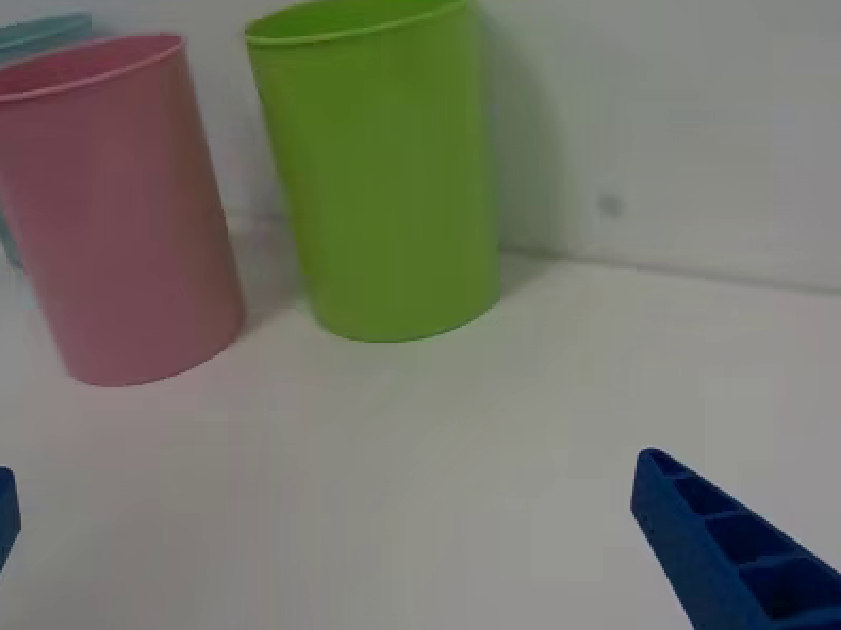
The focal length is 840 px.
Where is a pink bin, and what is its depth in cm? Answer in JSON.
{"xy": [107, 186], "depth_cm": 53.4}
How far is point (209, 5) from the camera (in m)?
0.716
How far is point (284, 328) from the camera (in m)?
0.632
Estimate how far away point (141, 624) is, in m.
0.406
